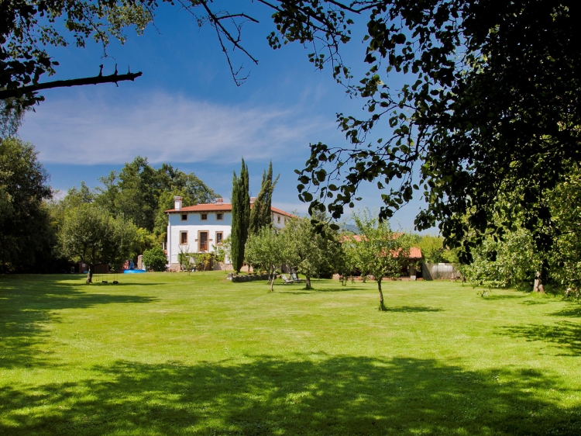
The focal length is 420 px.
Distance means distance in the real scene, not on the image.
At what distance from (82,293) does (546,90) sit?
2774 centimetres

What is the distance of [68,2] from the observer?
6629mm

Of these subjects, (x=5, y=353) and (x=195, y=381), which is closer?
(x=195, y=381)

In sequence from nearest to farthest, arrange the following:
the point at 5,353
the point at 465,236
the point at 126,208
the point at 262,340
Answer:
the point at 465,236 < the point at 5,353 < the point at 262,340 < the point at 126,208

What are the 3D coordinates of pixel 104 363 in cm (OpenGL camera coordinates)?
(-414, -324, -933)

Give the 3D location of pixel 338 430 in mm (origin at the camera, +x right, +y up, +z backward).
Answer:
(633, -2816, -5551)

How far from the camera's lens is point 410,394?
7.22m

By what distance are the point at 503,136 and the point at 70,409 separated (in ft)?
23.3

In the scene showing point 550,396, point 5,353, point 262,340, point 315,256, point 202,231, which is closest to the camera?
point 550,396

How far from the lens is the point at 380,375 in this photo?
8547 millimetres

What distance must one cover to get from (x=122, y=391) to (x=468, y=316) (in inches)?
622

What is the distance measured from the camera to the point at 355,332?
14.4 m

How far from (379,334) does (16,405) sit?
10478 mm

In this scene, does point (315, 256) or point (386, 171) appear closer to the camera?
point (386, 171)

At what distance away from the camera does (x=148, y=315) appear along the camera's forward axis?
1784 centimetres

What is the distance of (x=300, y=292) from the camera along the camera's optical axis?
30.9 metres

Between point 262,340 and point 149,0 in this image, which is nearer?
point 149,0

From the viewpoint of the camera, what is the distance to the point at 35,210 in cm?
4084

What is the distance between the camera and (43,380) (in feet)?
25.3

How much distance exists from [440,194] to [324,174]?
6.17 ft

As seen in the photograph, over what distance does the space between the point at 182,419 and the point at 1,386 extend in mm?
3769

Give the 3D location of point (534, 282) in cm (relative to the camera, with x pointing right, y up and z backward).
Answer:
(1718, -455, -2936)

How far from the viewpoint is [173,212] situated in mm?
61219
